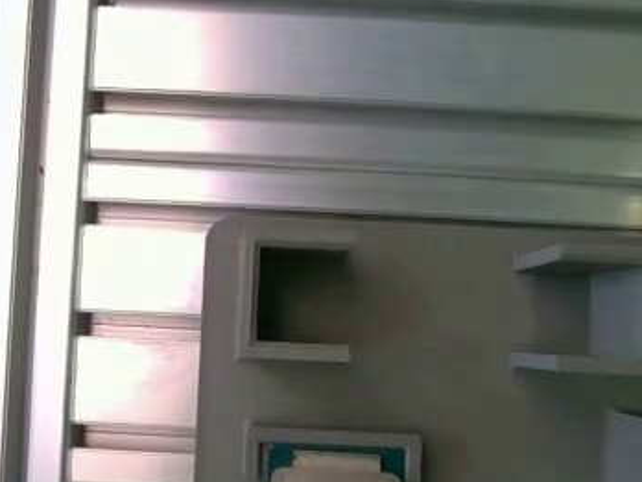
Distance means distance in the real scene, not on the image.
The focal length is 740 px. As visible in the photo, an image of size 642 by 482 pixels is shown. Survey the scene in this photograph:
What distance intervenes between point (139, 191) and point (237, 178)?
35 millimetres

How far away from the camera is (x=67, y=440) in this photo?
249 mm

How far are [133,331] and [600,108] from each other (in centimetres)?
18.7

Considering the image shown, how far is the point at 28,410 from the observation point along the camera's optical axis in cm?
25.0

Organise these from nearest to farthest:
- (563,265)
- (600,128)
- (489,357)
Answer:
1. (563,265)
2. (489,357)
3. (600,128)

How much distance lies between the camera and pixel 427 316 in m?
0.257

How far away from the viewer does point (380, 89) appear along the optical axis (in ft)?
0.892

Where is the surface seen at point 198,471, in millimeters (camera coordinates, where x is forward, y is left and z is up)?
(244, 42, -79)

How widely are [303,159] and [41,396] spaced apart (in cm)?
12.6

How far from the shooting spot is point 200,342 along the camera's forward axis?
10.09 inches

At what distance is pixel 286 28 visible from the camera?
0.272 m

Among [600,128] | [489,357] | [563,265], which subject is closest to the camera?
[563,265]

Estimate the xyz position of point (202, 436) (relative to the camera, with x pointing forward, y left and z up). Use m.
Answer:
(0.245, 0.041, -0.067)

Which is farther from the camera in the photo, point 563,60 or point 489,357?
point 563,60

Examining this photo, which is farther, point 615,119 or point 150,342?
point 615,119

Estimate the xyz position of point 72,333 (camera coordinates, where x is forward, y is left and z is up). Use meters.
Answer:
(0.254, 0.089, -0.033)

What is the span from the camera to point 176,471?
0.822 ft

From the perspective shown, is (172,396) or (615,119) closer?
(172,396)

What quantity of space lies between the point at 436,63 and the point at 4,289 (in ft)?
0.574

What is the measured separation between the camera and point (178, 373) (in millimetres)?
255

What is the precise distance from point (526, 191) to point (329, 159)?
0.236 ft

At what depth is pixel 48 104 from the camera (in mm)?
263

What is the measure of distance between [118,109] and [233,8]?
56 mm
